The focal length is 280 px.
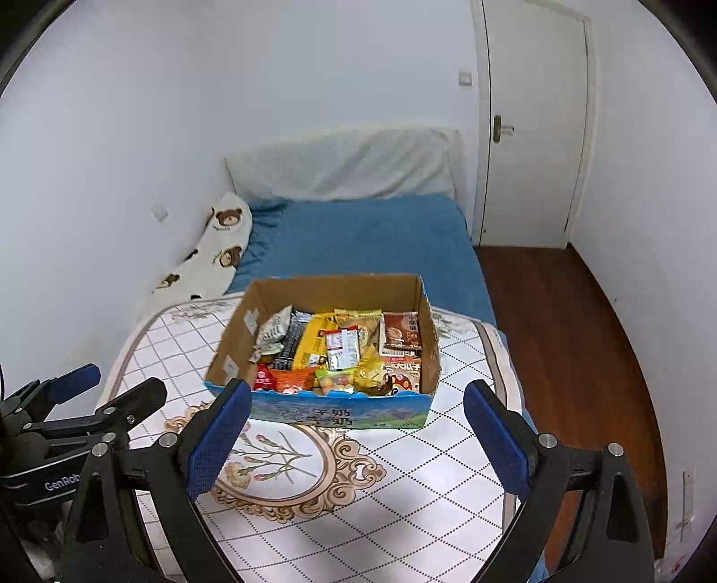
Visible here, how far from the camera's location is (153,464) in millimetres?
54

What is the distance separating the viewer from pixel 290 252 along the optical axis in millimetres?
1317

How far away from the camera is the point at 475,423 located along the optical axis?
0.097m

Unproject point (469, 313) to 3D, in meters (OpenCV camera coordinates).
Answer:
(0.417, 0.040, 0.946)

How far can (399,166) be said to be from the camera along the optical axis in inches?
58.09

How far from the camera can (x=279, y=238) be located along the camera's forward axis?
4.647 feet

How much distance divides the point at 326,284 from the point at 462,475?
1.287ft

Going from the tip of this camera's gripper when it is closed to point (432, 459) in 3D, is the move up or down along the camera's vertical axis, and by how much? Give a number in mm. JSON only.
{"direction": "down", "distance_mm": 185}

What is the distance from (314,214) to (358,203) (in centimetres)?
27.1

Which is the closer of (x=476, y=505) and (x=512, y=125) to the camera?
(x=476, y=505)

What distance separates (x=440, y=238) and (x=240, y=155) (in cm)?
134.3

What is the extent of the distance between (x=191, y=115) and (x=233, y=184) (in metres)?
0.599

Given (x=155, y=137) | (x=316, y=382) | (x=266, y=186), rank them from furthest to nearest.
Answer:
(x=266, y=186)
(x=155, y=137)
(x=316, y=382)

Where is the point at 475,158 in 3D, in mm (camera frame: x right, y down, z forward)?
(732, -868, 1394)

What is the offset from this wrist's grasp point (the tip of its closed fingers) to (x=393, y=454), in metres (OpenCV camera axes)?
(0.055, 0.183, 0.224)

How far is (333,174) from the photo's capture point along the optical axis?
1.551m

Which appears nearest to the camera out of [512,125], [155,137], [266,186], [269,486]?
[269,486]

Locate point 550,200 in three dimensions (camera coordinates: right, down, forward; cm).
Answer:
(133.9, -69.6, 145.4)

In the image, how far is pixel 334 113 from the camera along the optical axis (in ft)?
4.397

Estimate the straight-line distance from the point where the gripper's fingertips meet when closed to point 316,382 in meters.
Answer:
0.340

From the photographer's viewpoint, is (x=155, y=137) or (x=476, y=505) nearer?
(x=476, y=505)

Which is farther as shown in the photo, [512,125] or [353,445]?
[512,125]

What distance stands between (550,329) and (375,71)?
1724mm

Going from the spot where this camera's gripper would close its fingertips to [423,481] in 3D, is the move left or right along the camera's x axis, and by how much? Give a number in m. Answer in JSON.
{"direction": "right", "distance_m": 0.094}

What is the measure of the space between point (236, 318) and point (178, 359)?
178 mm

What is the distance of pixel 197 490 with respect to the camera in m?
0.059

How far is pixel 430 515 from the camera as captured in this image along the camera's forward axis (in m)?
0.274
